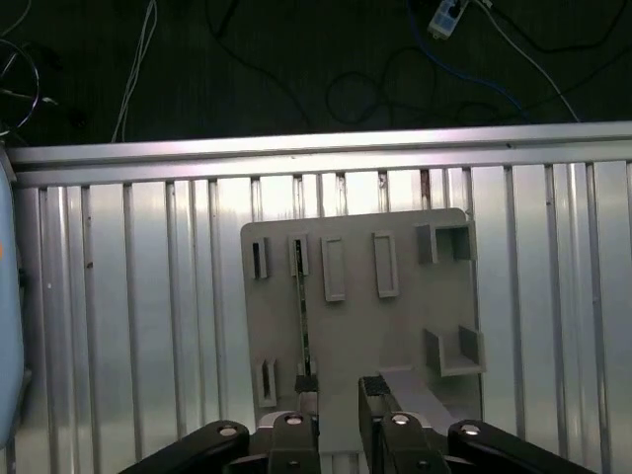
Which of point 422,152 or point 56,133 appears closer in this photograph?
point 422,152

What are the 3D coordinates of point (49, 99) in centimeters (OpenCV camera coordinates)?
(-80.3, -43.0, 116.5)

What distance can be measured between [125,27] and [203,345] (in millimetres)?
1236

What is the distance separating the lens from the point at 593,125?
1.204ft

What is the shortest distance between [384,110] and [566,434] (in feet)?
3.373

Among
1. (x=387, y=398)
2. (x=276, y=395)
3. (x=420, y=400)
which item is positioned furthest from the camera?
(x=276, y=395)

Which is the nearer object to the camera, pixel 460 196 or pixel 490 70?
pixel 460 196

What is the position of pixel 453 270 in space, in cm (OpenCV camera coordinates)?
(12.7, 2.6, 35.8)

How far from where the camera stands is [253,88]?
1.198 metres

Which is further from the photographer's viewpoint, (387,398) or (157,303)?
(157,303)

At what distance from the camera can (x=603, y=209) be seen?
36.9cm

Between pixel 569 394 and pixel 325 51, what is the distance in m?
1.134

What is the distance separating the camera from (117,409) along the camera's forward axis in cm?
36.0

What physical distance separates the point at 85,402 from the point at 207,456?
34.0 cm

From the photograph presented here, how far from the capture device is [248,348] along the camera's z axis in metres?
0.362

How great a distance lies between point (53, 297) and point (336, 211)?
27.5cm

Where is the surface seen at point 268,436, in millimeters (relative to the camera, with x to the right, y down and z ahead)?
(-13, 54, 107)

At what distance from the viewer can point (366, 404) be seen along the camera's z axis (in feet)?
0.441

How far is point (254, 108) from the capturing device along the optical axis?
119.6cm

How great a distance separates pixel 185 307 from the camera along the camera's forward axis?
0.362 m

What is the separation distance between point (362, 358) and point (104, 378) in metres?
0.241

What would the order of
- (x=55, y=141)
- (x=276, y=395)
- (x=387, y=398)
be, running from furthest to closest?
(x=55, y=141) → (x=276, y=395) → (x=387, y=398)

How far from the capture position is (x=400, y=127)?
1.208 m
